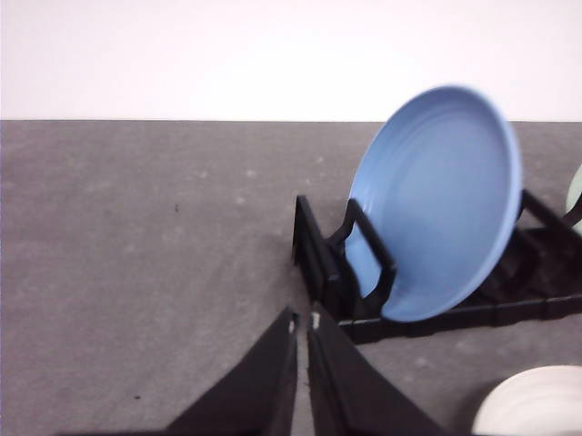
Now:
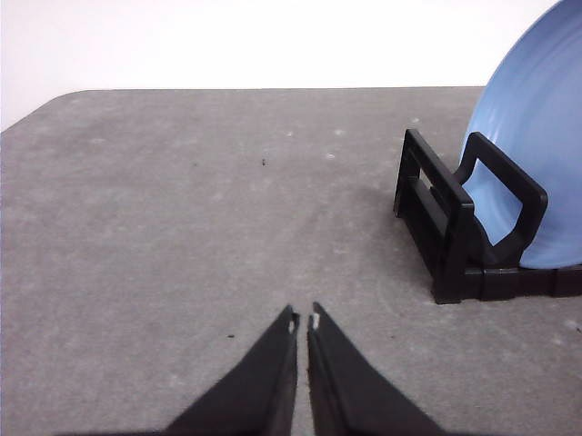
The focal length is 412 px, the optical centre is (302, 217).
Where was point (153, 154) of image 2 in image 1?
[65, 201]
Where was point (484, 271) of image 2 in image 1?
[353, 322]
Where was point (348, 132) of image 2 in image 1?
[259, 173]
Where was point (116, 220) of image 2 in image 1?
[27, 279]
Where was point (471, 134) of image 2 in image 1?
[349, 201]
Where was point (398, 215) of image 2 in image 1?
[295, 264]
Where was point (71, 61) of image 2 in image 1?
out of view
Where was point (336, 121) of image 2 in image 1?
[249, 160]
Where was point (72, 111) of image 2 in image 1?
out of view
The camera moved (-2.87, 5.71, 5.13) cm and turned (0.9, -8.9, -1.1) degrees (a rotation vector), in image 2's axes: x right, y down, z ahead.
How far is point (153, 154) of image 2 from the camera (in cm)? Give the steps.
In image 1: (65, 201)
Lens distortion: small
Corrected for the turn = (65, 201) rotated by (-0.9, 8.9, 1.1) degrees = (144, 205)
Shift in y = 205 - 154 = 51 px
Pixels from centre = 205 - 217 = -12 px
Depth = (focal length * move down - pixels from centre * move ahead) / shift = (412 * 5.71 - (-12) * 5.13) / 51 = (2352.52 - (-61.56)) / 51 = 2414.08 / 51 = 47.3 cm
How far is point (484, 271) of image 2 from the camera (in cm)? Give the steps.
In image 1: (353, 322)
Lens distortion: small
Corrected for the turn = (353, 322) rotated by (-0.9, 8.9, 1.1) degrees = (418, 334)
Shift in x = 418 - 484 = -66 px
Pixels from centre = 418 - 302 = 116 px
Depth = (focal length * move right - pixels from centre * move ahead) / shift = (412 * (-2.87) - 116 * 5.13) / (-66) = (-1182.44 - 595.08) / (-66) = -1777.52 / (-66) = 26.9 cm
